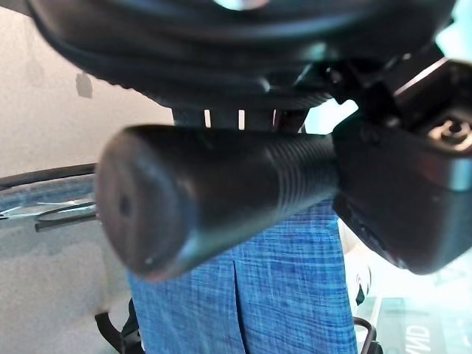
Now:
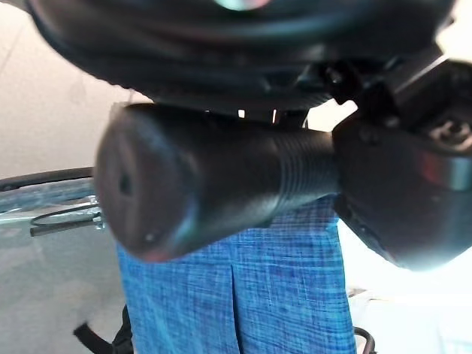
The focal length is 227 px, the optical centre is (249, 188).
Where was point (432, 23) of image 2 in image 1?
on the gripper
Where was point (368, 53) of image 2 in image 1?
on the gripper
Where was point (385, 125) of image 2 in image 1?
on the gripper
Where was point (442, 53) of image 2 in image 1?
on the gripper
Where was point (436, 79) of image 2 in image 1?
on the gripper
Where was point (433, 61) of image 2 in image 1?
on the gripper
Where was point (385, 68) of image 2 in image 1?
on the gripper
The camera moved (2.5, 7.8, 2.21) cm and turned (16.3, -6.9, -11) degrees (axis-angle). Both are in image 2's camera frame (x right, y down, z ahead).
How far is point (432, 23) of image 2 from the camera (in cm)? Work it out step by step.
Match in image 1: it moves with the camera, so can't triangulate
Depth ≈ 4.1 cm
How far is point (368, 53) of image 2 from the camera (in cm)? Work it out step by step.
Match in image 1: it moves with the camera, so can't triangulate
Depth ≈ 4.7 cm
